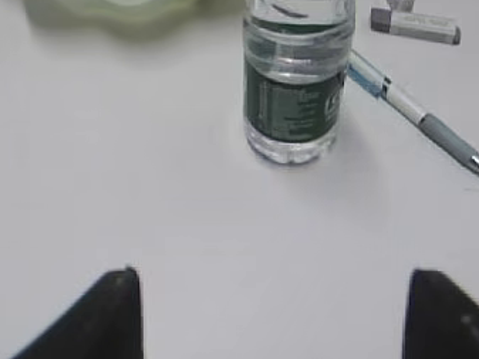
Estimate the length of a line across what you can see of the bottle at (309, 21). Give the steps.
Actual span: about 5.5 cm
Endpoints: (243, 21), (354, 21)
Apparent span = 354 - 243 = 111 px
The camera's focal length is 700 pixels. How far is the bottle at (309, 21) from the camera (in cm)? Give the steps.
Distance from the camera = focal length * actual span / apparent span = 700 * 5.5 / 111 = 34.7 cm
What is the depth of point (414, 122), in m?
0.443
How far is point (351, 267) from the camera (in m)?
0.383
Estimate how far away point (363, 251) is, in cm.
38.8
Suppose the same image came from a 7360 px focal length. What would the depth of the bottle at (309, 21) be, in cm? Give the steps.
Distance from the camera = focal length * actual span / apparent span = 7360 * 5.5 / 111 = 364.7 cm
